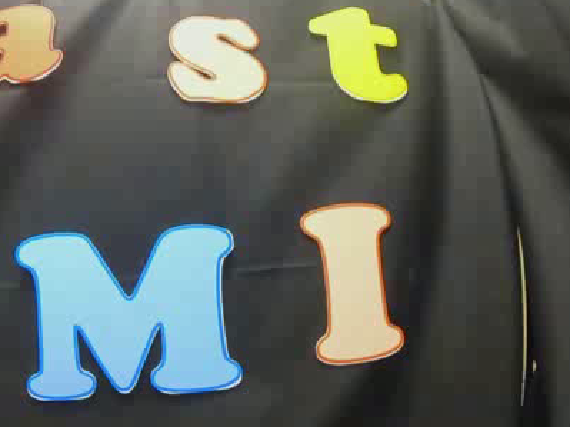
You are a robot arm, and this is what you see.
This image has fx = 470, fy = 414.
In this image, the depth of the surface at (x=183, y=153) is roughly 0.811 metres.
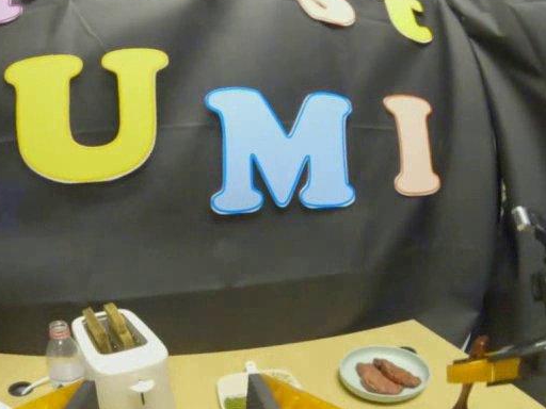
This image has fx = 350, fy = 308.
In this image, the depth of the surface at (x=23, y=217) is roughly 0.588 metres.
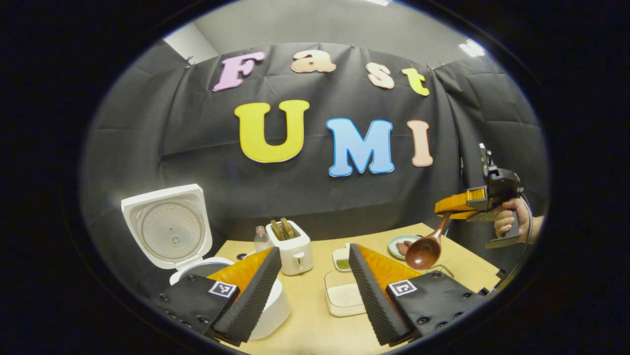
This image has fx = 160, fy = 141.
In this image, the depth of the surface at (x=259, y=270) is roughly 0.094 metres.
